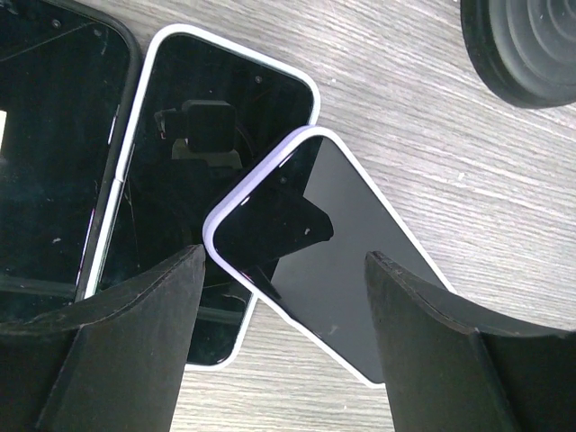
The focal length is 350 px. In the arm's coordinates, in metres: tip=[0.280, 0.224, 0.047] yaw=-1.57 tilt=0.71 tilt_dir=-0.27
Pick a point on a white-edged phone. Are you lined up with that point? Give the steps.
White-edged phone: pixel (297, 227)
Spot straight below the gripper: (275, 247)
Error right in the picture: about 0.010 m
Error up in the picture: about 0.009 m
Picture right, in the arm's axes = (cos(yaw), sin(yaw)) = (cos(-1.57), sin(-1.57)) = (0.001, -1.000)
Picture up, in the arm's axes = (-sin(yaw), cos(yaw)) = (1.000, 0.001)
Move = error right * picture right + error up * picture up = 0.010 * (0.001, -1.000) + 0.009 * (1.000, 0.001) = (0.009, -0.010) m
Target = tip + move = (0.280, 0.224) + (0.009, -0.010) = (0.289, 0.214) m
Distance to move = sqrt(0.009^2 + (-0.010)^2) = 0.013 m
Lined up (within 0.02 m)? 0.013 < 0.02, so yes
